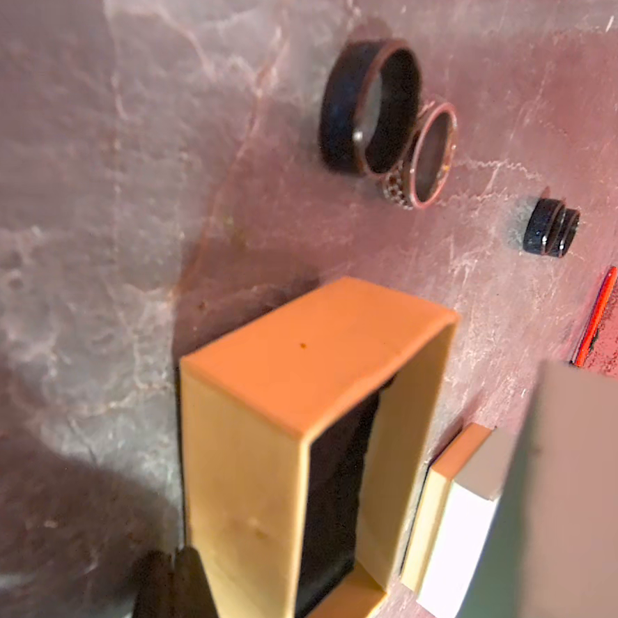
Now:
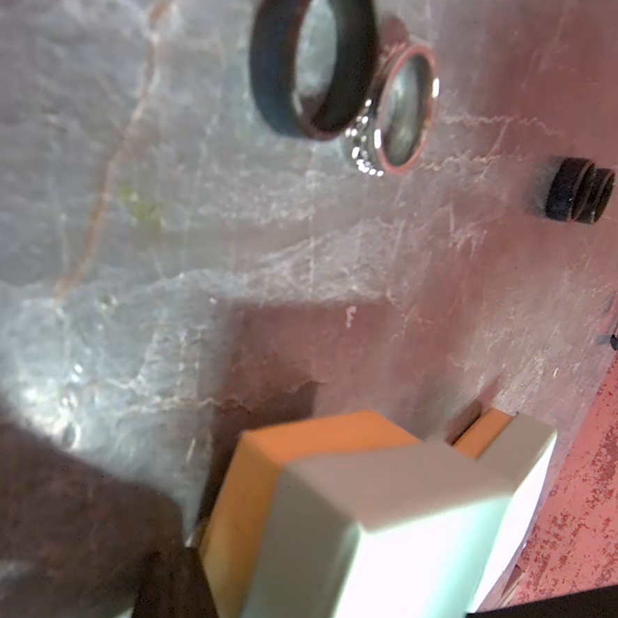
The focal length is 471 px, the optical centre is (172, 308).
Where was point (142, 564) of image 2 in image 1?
on the gripper
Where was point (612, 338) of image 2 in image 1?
[569, 364]
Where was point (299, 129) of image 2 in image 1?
[351, 169]
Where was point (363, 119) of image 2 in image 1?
[400, 162]
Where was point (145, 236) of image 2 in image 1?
[234, 253]
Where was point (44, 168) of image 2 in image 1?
[174, 194]
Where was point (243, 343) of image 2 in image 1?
hidden
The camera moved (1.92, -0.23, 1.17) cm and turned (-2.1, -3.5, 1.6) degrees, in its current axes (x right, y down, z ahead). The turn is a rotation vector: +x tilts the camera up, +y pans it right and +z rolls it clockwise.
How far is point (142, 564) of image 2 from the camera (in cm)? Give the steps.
In image 1: it moves with the camera, so can't triangulate
Estimated depth ≈ 9.3 cm
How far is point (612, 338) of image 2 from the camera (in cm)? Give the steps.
In image 1: (569, 364)
Lens distortion: small
Without the rotation = (569, 364) rotated by (2.1, 3.5, -1.6) degrees = (621, 337)
Disparity in x = 621 - 612 = 9 px, too small to triangulate
Estimated depth ≈ 43.0 cm
